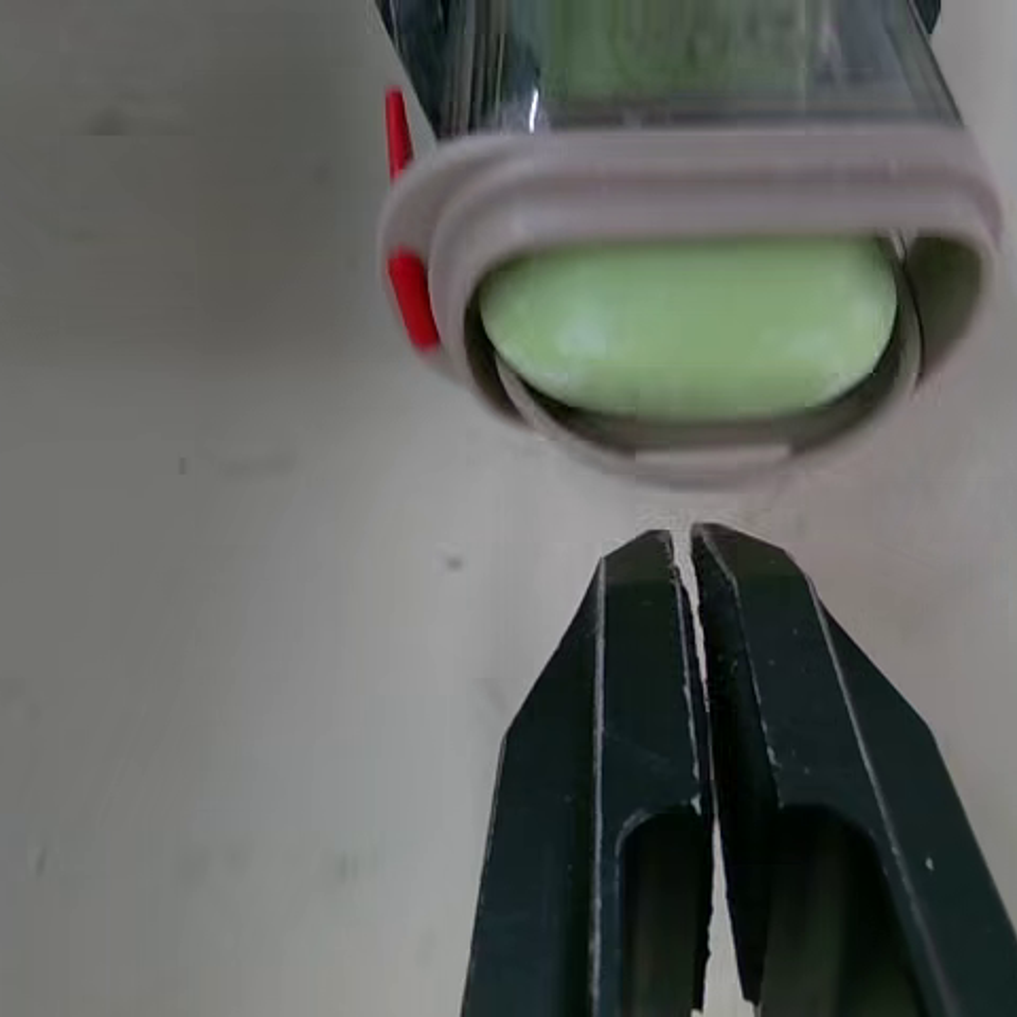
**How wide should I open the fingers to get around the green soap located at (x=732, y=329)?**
17 mm.

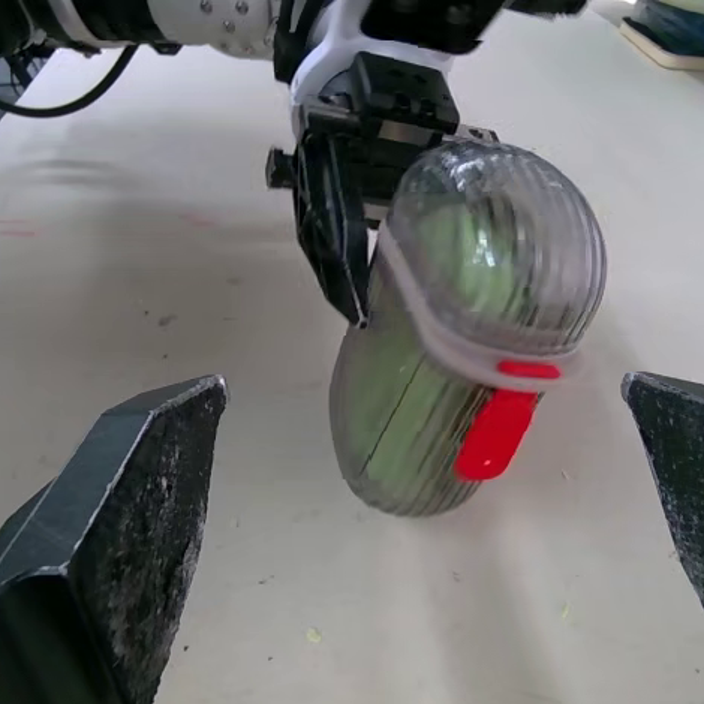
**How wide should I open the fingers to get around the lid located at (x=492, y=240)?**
56 mm.

